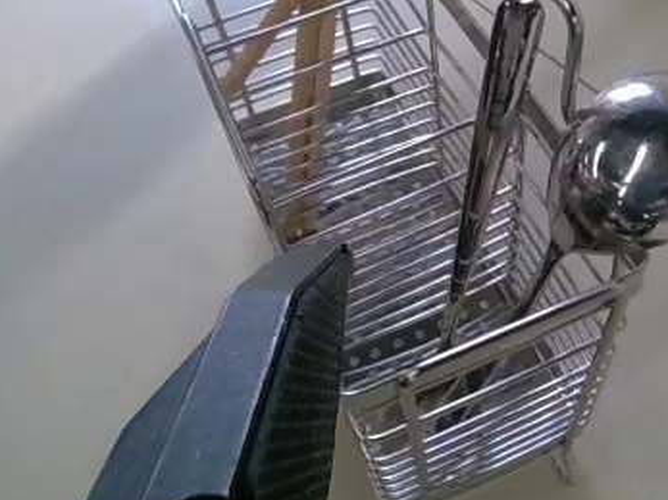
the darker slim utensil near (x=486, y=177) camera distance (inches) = 8.2
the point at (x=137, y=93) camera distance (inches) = 16.7
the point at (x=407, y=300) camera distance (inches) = 12.7
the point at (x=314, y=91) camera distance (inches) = 12.2
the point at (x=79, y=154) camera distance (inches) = 16.0
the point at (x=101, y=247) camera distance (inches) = 14.7
